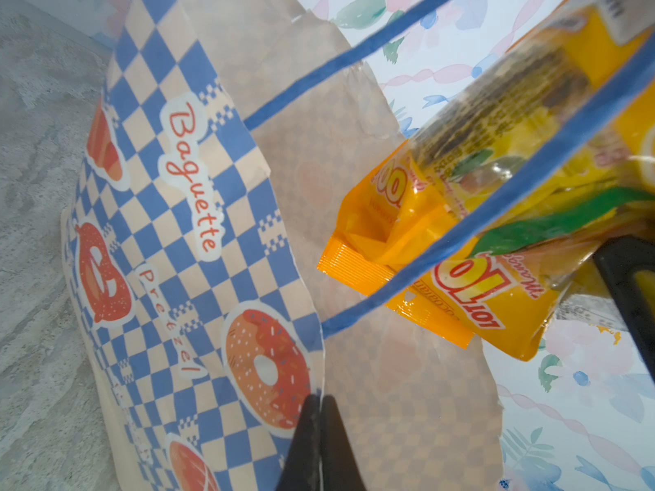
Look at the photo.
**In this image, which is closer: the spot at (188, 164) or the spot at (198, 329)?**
spot at (188, 164)

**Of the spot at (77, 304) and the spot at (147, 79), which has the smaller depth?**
spot at (147, 79)

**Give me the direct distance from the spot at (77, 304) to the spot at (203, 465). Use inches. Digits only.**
6.8

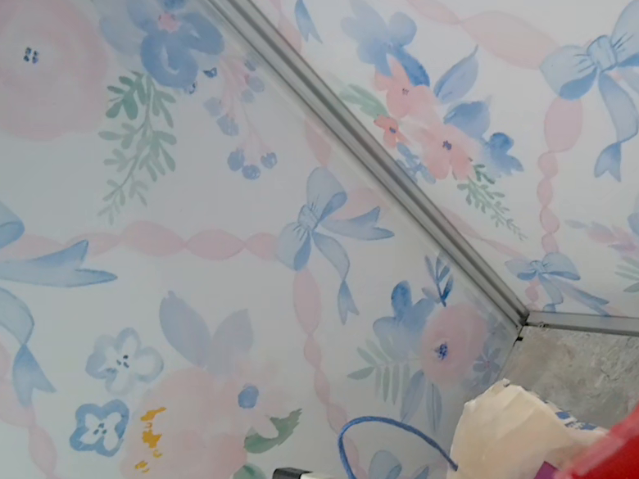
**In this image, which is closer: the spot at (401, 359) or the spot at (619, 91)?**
spot at (619, 91)

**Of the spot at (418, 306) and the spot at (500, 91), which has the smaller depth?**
spot at (500, 91)

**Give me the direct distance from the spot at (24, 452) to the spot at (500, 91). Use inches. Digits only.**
24.7

